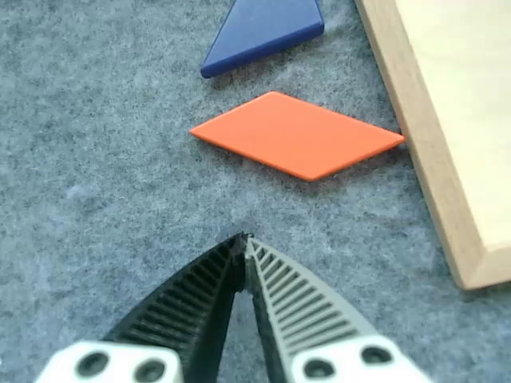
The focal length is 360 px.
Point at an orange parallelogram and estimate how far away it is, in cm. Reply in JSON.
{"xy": [291, 135], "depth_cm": 12.4}
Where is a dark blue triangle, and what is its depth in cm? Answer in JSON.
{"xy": [259, 28], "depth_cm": 12.8}
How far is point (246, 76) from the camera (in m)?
0.14
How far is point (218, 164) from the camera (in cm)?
13.7
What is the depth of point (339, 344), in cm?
7.4
